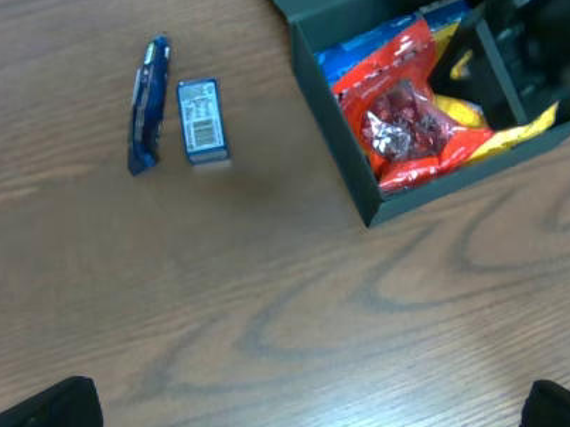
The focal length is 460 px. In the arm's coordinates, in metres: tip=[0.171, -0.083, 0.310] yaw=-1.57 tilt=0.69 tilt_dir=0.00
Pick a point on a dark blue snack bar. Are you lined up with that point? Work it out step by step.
Dark blue snack bar: at (150, 86)
Going straight down, the gripper lands at: (301, 362)
Error right in the image ≈ -0.149 m
Error up in the image ≈ 0.254 m
Image right, in the arm's axes = (cos(yaw), sin(yaw)) = (cos(-1.57), sin(-1.57)) = (0.001, -1.000)
Image up, in the arm's axes = (-sin(yaw), cos(yaw)) = (1.000, 0.001)
Move = error right * image right + error up * image up = -0.149 * (0.001, -1.000) + 0.254 * (1.000, 0.001) = (0.254, 0.149) m
Goal = tip + move = (0.171, -0.083) + (0.254, 0.149) = (0.425, 0.066) m
Length of the move = sqrt(0.254^2 + 0.149^2) = 0.294 m
Lined up (within 0.02 m)? 0.294 >= 0.02, so no
